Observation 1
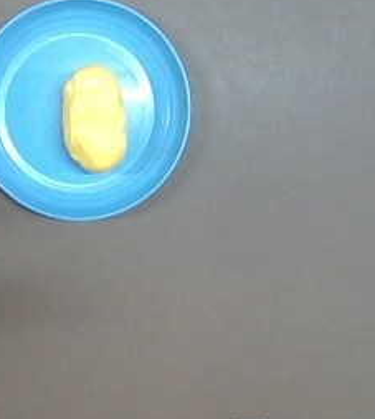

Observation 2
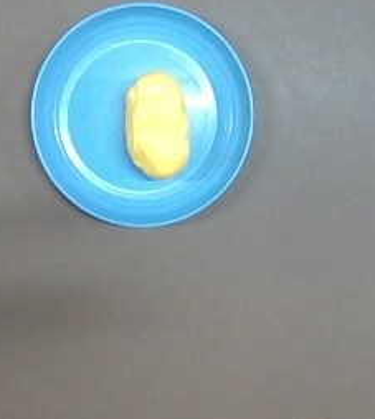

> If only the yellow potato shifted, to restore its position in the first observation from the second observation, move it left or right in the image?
left
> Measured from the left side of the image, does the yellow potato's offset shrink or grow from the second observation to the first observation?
shrink
